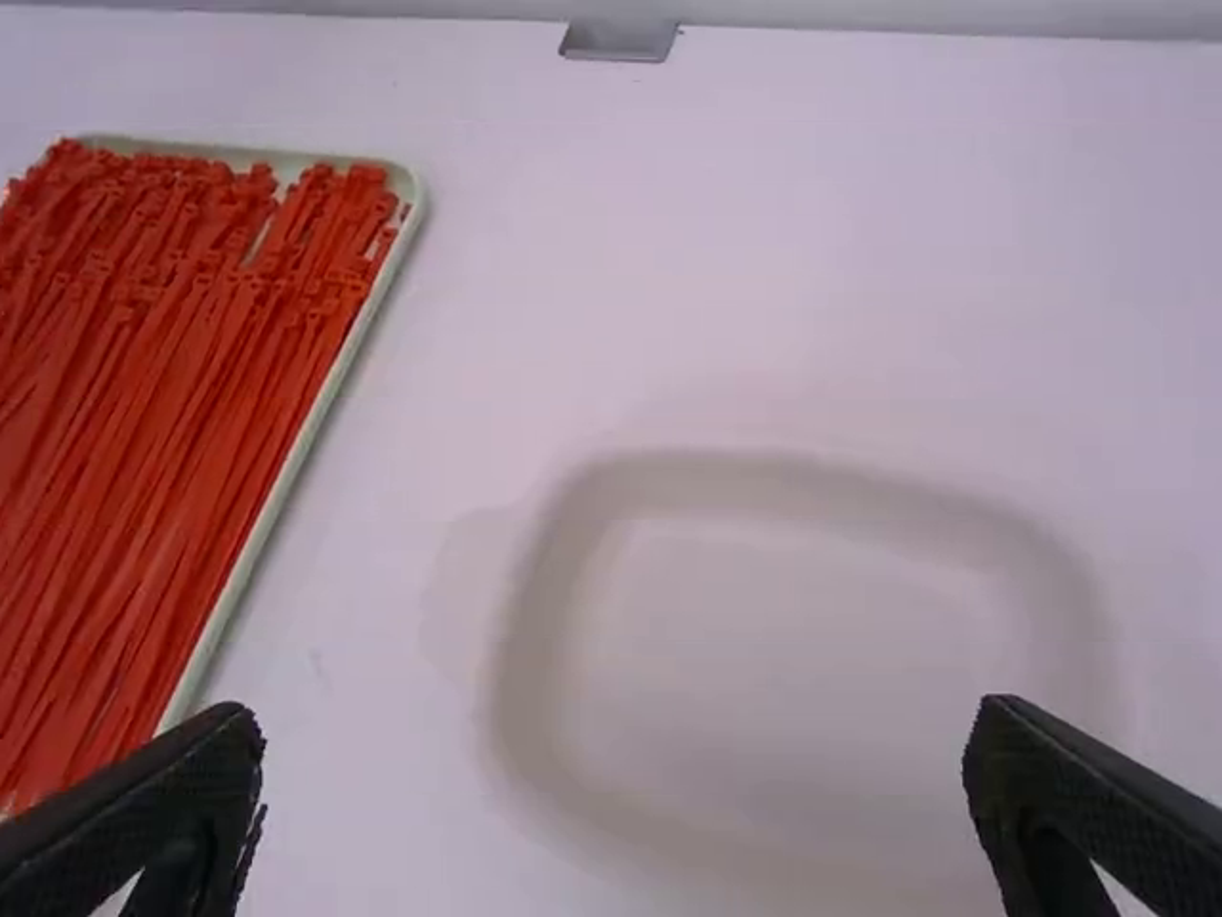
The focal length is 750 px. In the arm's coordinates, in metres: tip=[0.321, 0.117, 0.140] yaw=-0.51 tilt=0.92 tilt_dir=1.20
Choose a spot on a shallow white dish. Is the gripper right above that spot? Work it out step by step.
Shallow white dish: pixel (802, 633)
Spot straight below the gripper: (710, 799)
Error right in the image ≈ 0.035 m
Error up in the image ≈ 0.053 m
Image right, in the arm's axes = (cos(yaw), sin(yaw)) = (cos(-0.51), sin(-0.51)) = (0.873, -0.488)
Image up, in the arm's axes = (-sin(yaw), cos(yaw)) = (0.488, 0.873)
Move = error right × image right + error up × image up = 0.035 × (0.873, -0.488) + 0.053 × (0.488, 0.873) = (0.056, 0.029) m
Goal = tip + move = (0.321, 0.117) + (0.056, 0.029) = (0.377, 0.146) m
Length of the move = √(0.056² + 0.029²) = 0.063 m
Lined up (within 0.02 m)? 0.063 ≥ 0.02, so no
